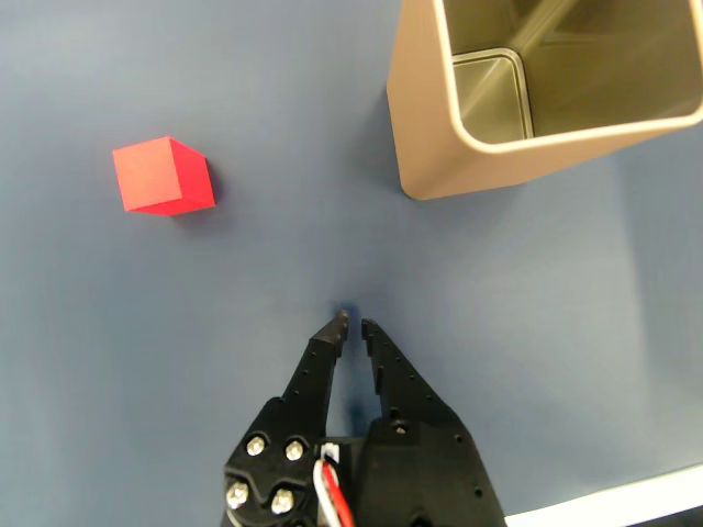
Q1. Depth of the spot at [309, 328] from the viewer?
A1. around 15.5 centimetres

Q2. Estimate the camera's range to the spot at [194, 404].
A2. around 15.8 centimetres

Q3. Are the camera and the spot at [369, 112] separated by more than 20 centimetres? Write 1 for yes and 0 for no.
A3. 0

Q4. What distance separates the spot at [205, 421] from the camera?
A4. around 15.9 centimetres

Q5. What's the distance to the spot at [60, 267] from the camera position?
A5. around 15.5 centimetres

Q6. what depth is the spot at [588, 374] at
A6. around 15.1 centimetres

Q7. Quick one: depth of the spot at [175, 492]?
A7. around 16.1 centimetres

